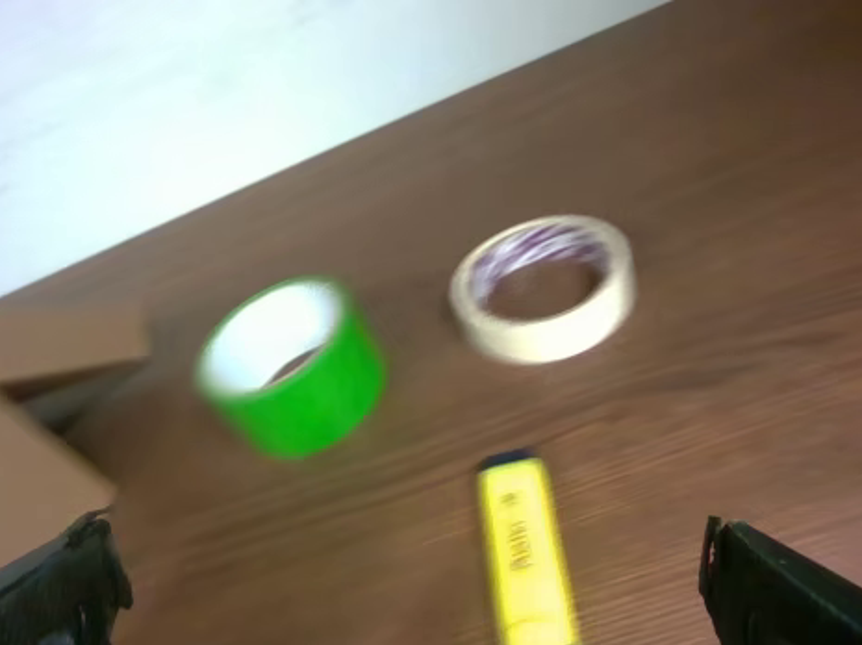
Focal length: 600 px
With an aperture of 200mm, is the gripper too narrow for the green-rimmed tape roll at 297,410?

no

With the green-rimmed tape roll at 297,410 as the goal, is the required motion of the cream-coloured paper tape roll at 560,238 to the left or to the right in the image?

left

Is the cream-coloured paper tape roll at 560,238 under 180mm wide?

yes

in the photo, does the cream-coloured paper tape roll at 560,238 have to go down or up to get to the green-rimmed tape roll at 297,410?

down

